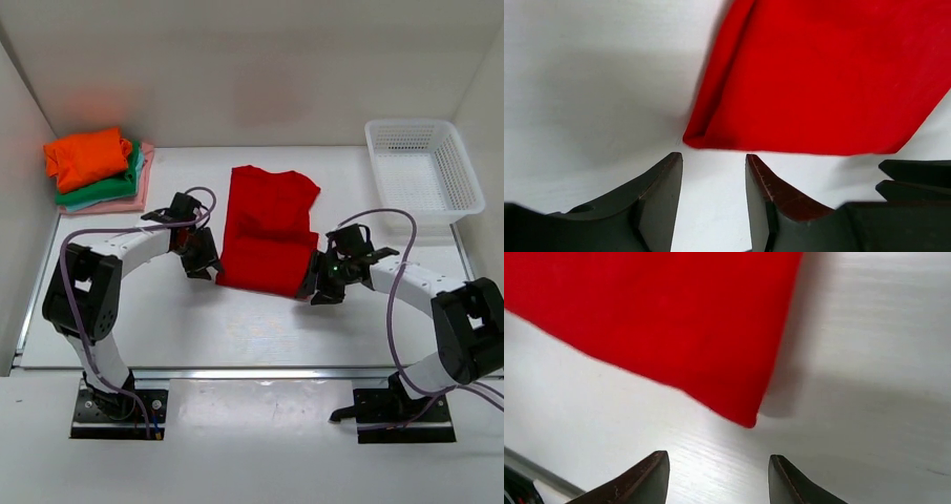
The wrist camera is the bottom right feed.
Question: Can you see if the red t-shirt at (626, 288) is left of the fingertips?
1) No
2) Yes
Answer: 2) Yes

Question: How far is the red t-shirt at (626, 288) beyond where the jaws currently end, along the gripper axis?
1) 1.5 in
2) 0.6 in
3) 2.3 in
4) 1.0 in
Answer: 3) 2.3 in

